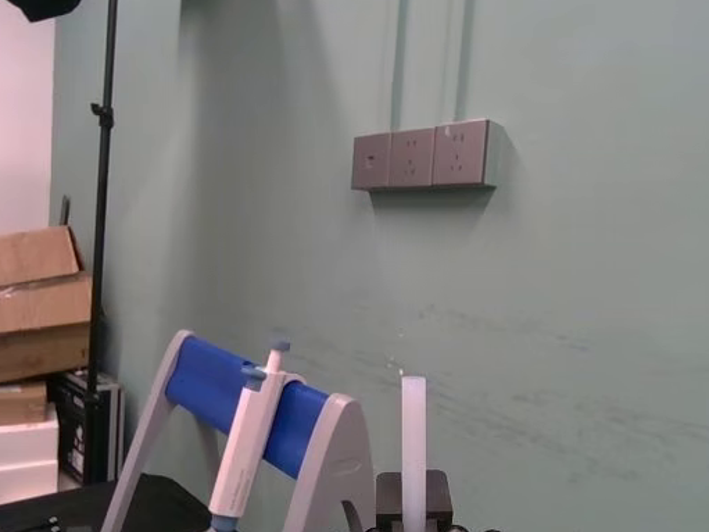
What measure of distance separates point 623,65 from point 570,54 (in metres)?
0.071

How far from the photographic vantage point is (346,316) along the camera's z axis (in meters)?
0.957

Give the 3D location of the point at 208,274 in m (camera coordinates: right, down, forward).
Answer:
(-0.346, 0.021, 1.318)

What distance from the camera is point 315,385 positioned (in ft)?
3.307

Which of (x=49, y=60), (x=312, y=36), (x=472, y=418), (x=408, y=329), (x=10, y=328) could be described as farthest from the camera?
(x=49, y=60)

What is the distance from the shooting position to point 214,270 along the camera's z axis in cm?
129.6

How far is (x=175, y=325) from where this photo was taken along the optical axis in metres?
1.435

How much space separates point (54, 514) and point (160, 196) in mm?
975

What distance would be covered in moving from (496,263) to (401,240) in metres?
0.177

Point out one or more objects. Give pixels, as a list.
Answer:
- stirring rod (412,463)

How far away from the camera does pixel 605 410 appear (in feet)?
2.037

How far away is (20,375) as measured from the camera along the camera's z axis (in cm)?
166.9

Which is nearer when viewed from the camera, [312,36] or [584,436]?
[584,436]

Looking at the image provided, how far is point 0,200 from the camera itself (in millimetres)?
2284

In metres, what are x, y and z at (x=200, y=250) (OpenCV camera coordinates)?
(-0.374, -0.036, 1.351)

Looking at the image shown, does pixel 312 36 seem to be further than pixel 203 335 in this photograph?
No

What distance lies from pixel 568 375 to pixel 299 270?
0.561 metres

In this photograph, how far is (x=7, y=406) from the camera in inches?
61.74
